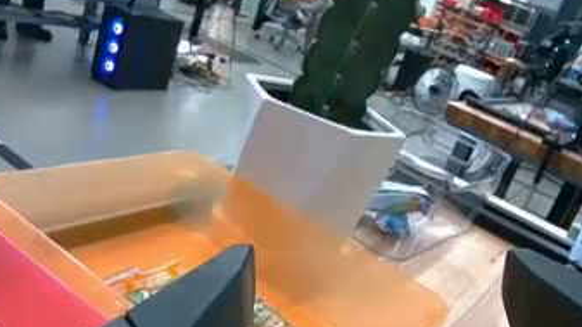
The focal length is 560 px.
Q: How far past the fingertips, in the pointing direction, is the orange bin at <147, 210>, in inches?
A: Looks like 12.9 in.
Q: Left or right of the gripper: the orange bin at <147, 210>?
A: Should be left.
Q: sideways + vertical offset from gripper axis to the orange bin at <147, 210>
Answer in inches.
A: Move the gripper 6.7 in left and 4.9 in down.
